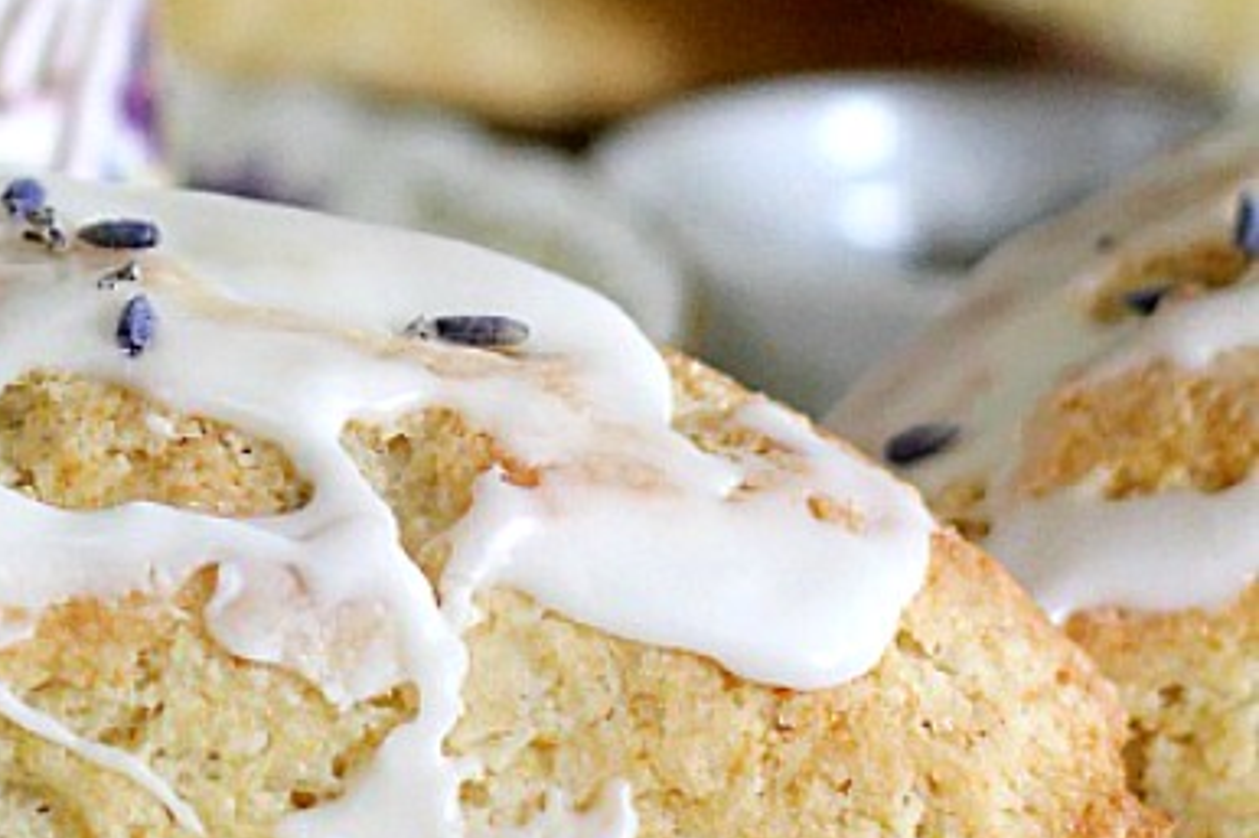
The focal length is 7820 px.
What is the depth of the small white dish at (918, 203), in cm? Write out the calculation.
Edge pixels: (743, 382), (1139, 87)
Actual size ≈ 3.1 cm
Size in the image = √((1139 - 743)² + (382 - 87)²) = 494 px
Depth = focal length · actual size / size in the image = 7820 · 3.1 / 494 = 49.1 cm
